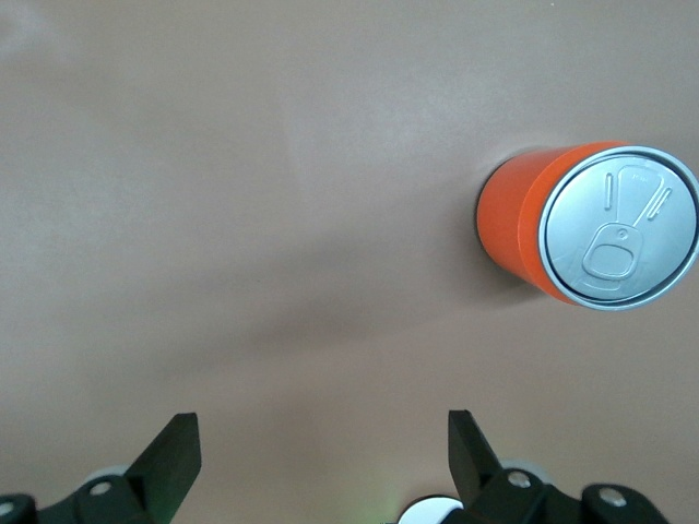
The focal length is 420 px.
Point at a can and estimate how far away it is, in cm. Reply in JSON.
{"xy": [591, 223], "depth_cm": 41.4}
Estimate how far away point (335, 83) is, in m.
0.584
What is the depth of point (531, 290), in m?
0.640
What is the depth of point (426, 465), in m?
0.709
